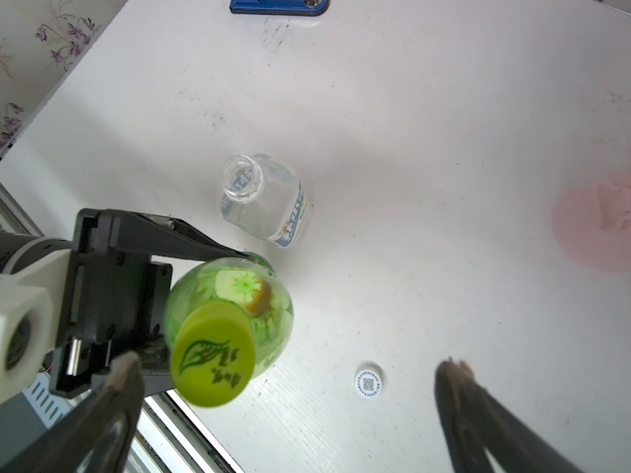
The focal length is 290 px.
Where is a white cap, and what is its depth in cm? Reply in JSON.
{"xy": [368, 374], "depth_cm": 33.6}
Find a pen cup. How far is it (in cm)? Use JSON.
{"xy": [614, 233], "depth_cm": 28.2}
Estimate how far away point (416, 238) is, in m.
0.358
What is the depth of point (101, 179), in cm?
45.9
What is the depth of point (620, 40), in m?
0.361
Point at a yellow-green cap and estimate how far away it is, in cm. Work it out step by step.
Pixel: (215, 354)
Edge pixels: (171, 351), (255, 356)
Size in pixels = √((255 − 171)² + (356 − 351)²) = 84 px
Physical size ≈ 2.9 cm
Depth = focal length × physical size ÷ size in pixels = 290 × 2.9 ÷ 84 = 10.0 cm
